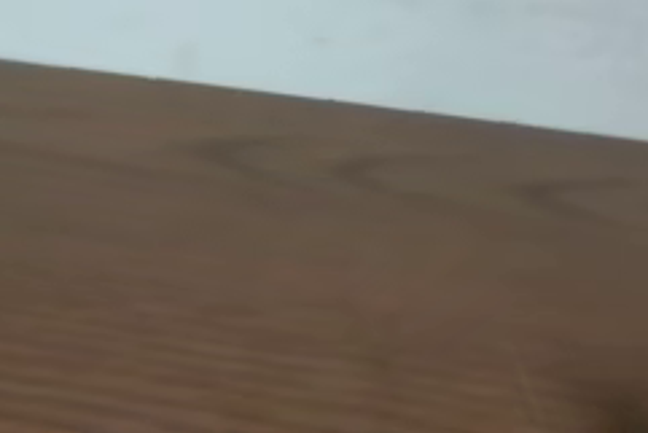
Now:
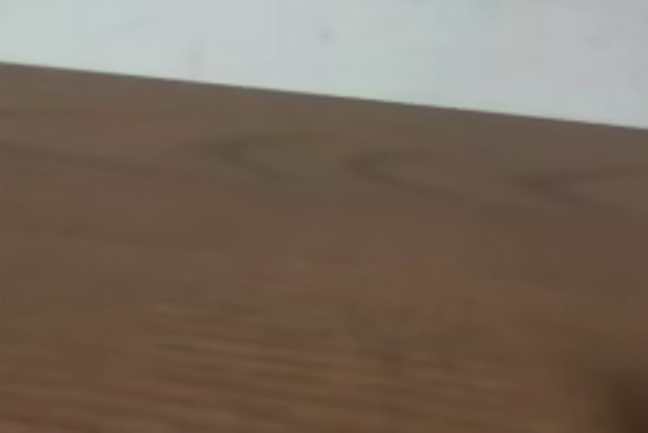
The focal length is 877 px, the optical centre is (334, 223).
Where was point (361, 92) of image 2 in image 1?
[354, 97]
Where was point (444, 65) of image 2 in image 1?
[438, 72]
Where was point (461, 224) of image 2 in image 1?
[451, 231]
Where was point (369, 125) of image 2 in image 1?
[361, 129]
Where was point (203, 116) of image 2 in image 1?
[195, 118]
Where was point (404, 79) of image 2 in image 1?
[397, 85]
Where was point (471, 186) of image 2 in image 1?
[462, 193]
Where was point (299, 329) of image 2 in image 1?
[288, 332]
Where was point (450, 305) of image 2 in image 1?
[439, 311]
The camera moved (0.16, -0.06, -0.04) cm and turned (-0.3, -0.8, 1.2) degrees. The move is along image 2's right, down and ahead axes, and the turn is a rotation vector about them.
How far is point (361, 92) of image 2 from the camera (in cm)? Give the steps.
Match in image 1: (354, 97)
Lens distortion: small
Corrected for the turn = (354, 97) rotated by (0.3, 0.8, -1.2) degrees = (364, 92)
Disparity in x = 364 - 361 = 3 px, too small to triangulate
Depth by eye ≈ 60.9 cm
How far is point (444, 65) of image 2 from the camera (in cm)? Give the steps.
Match in image 1: (438, 72)
Lens distortion: small
Corrected for the turn = (438, 72) rotated by (0.3, 0.8, -1.2) degrees = (447, 65)
Disparity in x = 447 - 444 = 3 px, too small to triangulate
Depth by eye ≈ 59.9 cm
